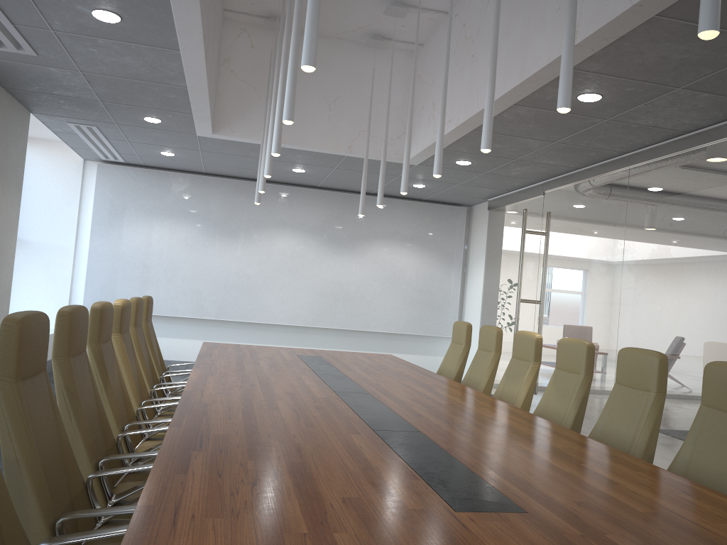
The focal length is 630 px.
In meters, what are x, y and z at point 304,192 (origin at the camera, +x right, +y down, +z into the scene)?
(-1.06, -1.43, 11.30)

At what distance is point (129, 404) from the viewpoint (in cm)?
438

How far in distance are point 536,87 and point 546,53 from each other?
51 cm

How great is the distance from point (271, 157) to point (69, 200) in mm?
6253

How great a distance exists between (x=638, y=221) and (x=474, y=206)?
16.6 feet

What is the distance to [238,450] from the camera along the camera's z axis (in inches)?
104

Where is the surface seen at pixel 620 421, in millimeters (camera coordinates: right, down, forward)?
(1668, 971, 4091)

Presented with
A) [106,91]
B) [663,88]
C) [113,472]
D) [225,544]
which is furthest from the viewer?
[106,91]

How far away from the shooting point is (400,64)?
8605 millimetres

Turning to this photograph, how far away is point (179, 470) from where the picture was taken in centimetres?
229

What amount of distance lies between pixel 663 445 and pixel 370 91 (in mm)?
5541

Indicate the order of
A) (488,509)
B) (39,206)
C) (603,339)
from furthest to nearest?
(39,206)
(603,339)
(488,509)

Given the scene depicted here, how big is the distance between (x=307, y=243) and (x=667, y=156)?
6.30 meters

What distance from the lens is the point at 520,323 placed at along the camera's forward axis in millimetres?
9581

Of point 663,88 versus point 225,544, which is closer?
point 225,544

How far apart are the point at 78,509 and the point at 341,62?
22.7 feet

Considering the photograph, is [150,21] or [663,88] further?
[663,88]

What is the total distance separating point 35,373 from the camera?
2.59m

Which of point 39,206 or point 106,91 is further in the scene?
point 39,206

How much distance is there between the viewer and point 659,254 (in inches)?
262

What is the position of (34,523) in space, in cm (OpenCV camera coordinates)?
(-121, 92, 231)

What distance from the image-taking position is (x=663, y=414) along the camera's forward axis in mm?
6355

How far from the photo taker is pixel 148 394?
520 centimetres
